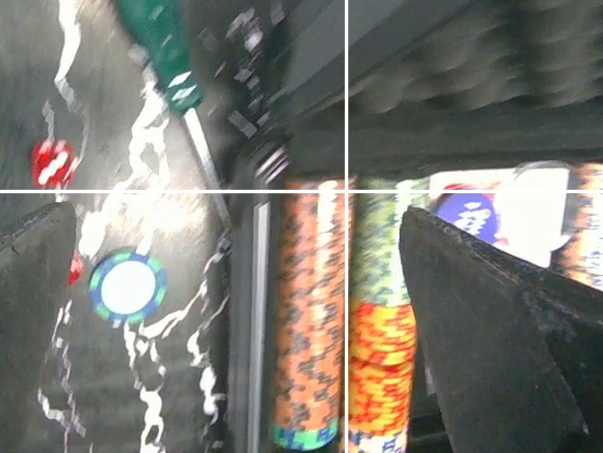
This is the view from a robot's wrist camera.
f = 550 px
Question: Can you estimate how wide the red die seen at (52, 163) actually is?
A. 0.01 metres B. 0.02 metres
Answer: B

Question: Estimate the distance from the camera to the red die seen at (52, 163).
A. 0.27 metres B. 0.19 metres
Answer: A

